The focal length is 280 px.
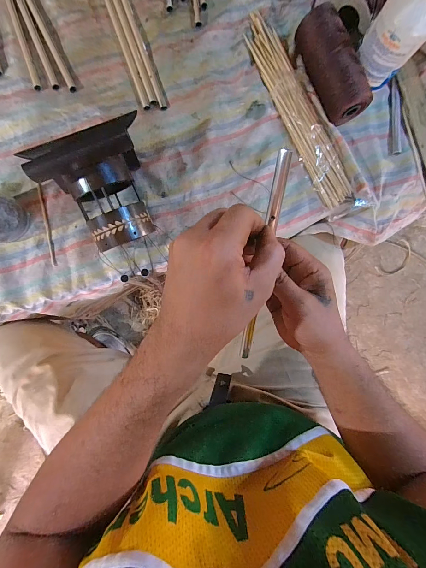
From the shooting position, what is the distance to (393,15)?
35.0cm

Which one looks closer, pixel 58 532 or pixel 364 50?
pixel 58 532

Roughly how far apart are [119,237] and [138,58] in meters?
0.310

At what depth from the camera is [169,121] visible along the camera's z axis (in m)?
0.441

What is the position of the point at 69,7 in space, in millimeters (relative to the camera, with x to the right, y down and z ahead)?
(-225, -434, 438)

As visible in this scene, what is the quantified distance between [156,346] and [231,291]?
0.076 metres

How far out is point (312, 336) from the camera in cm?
26.3

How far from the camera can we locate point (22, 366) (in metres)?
0.429

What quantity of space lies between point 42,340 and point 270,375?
38.0 cm

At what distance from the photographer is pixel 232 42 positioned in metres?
0.445

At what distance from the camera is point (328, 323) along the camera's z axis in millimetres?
265

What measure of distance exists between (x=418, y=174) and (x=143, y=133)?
448 millimetres

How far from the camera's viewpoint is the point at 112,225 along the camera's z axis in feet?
1.127

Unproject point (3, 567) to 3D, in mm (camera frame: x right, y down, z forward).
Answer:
(-158, 214, 211)

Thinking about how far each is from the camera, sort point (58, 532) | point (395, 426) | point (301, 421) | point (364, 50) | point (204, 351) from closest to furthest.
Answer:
point (204, 351), point (58, 532), point (395, 426), point (301, 421), point (364, 50)

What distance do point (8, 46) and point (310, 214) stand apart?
53.6 cm

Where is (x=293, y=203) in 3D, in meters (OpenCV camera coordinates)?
(0.131, -0.130, 0.447)

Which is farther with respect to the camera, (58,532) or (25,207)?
(25,207)

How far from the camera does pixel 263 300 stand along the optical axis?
212 millimetres

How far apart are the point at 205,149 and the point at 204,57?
0.149m

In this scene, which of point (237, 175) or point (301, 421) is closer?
point (301, 421)

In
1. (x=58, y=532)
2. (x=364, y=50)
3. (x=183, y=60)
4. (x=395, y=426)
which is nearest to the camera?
(x=58, y=532)

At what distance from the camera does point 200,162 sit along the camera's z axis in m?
0.434
